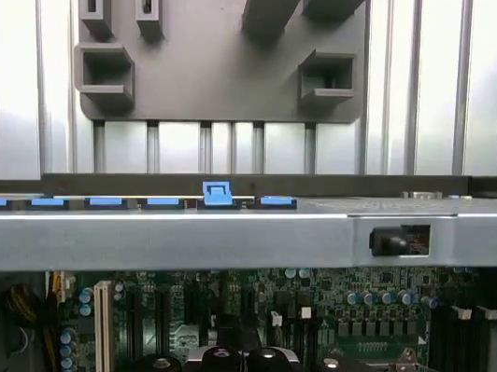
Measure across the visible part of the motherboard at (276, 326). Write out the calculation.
True size ≈ 27.4 cm
Edges: (61, 327), (429, 326)
Apparent size = √((429 − 61)² + (327 − 326)²) = 368 px
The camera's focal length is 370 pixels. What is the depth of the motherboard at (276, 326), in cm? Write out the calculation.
Distance from the camera = focal length × true size ÷ apparent size = 370 × 27.4 ÷ 368 = 27.5 cm
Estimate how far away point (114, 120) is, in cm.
27.2
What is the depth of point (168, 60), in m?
0.27
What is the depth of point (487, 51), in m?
0.28
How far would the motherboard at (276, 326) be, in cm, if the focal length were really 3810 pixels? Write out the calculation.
Distance from the camera = focal length × true size ÷ apparent size = 3810 × 27.4 ÷ 368 = 283.7 cm
